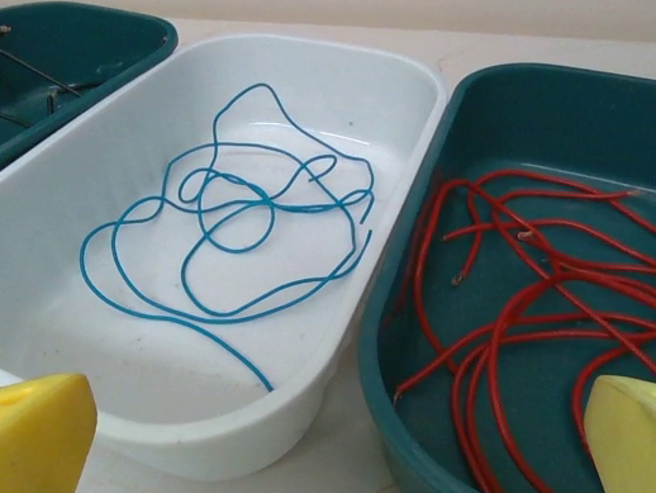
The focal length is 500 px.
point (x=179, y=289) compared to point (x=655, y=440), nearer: point (x=655, y=440)
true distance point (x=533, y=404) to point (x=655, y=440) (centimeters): 13.0
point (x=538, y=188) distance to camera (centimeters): 29.1
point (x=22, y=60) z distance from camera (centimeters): 35.6
